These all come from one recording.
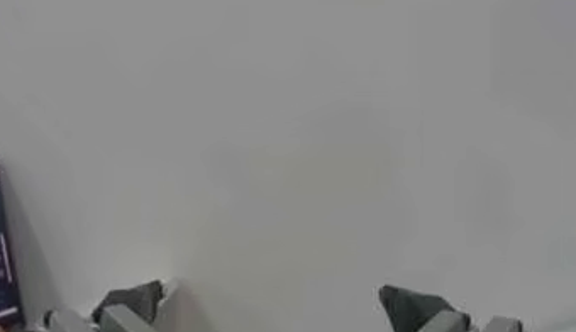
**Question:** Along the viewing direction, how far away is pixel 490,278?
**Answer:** 68.7 cm.

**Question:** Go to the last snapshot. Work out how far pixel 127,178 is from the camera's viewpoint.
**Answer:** That's 74.4 cm.

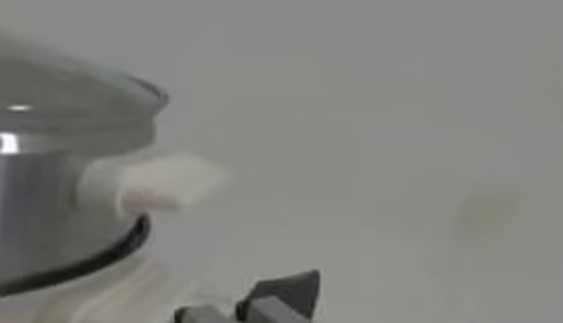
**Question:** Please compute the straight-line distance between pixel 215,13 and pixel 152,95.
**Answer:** Roughly 30.2 cm in a straight line.

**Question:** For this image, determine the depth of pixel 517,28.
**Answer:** The depth is 61.8 cm.

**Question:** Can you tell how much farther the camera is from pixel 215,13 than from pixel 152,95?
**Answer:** by 28.2 cm

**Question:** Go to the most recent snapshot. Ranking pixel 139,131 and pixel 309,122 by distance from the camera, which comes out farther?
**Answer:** The more distant is pixel 309,122.

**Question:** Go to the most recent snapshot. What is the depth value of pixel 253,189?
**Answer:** Somewhere near 69.4 cm.

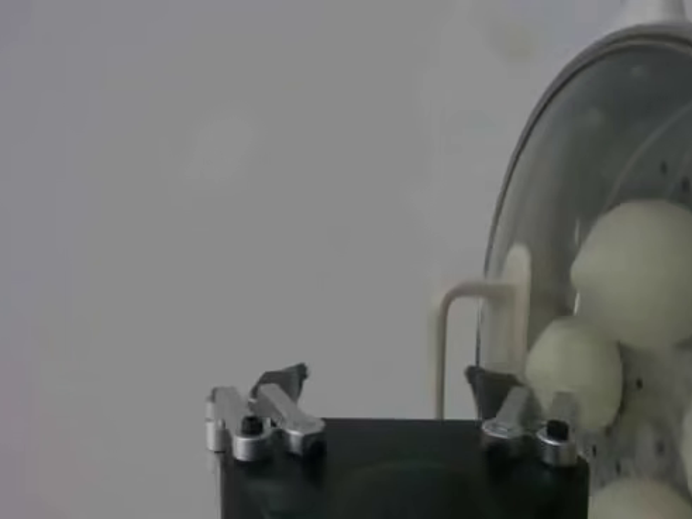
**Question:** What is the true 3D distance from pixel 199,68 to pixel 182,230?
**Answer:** About 18.7 cm, straight-line.

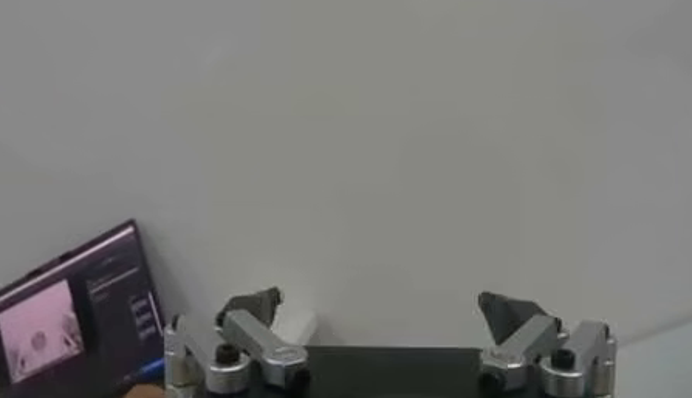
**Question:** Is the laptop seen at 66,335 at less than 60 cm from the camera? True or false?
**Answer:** False

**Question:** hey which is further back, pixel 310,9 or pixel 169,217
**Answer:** That's pixel 169,217.

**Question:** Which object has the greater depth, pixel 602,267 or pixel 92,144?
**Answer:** Pixel 92,144 is the more distant one.

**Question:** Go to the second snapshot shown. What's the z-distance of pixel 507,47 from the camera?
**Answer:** 62.3 cm from the camera.

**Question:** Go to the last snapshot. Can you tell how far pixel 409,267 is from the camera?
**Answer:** I'd say 71.0 cm.

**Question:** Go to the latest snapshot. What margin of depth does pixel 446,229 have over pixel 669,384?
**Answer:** 13.0 cm.

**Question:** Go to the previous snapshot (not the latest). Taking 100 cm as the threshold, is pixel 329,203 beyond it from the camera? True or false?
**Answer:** False

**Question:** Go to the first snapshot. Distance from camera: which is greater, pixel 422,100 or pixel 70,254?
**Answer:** Pixel 70,254 is the farther one.

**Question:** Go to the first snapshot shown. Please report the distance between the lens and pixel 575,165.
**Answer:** It's roughly 65.4 cm from the lens.

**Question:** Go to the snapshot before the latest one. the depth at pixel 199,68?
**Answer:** Estimated at 54.3 cm.

